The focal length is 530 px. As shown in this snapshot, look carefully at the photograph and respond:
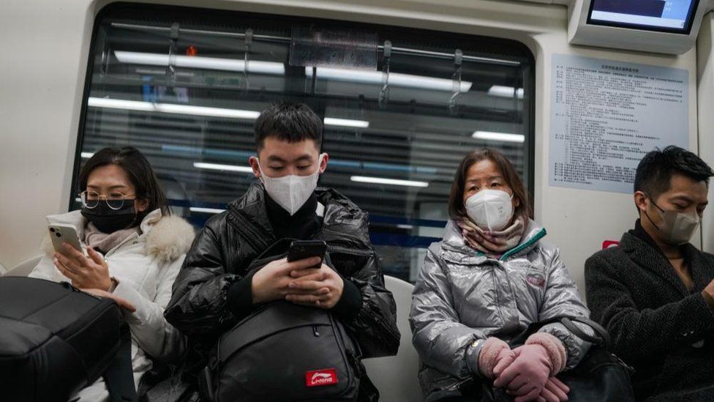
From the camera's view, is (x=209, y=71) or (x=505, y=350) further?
(x=209, y=71)

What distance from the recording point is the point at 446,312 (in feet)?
7.33

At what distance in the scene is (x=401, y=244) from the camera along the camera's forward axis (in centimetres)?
317

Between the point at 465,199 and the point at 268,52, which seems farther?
the point at 268,52

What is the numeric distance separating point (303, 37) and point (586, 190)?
196 centimetres

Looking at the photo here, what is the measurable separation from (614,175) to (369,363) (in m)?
1.88

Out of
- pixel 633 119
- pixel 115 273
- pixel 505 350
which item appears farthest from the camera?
pixel 633 119

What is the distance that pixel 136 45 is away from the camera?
3.34m

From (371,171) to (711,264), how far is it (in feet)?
6.15

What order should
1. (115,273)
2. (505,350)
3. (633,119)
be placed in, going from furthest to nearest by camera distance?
(633,119)
(115,273)
(505,350)

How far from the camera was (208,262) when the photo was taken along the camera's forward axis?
78.7 inches

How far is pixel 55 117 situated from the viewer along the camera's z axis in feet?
9.74

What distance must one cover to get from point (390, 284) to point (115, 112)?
6.45 ft

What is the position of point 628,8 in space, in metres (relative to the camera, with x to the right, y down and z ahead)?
(1.62, -1.15, 3.17)

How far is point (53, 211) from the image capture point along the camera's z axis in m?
2.87

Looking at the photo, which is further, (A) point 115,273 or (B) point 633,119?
(B) point 633,119

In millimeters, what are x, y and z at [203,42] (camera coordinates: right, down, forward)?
(-971, -1006, 3357)

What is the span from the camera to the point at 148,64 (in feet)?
10.9

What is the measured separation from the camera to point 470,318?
223 centimetres

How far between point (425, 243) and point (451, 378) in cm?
122

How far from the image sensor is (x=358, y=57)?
3340 millimetres

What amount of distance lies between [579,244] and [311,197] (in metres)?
1.79

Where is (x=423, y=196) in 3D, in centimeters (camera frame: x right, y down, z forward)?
(41, -3, 327)
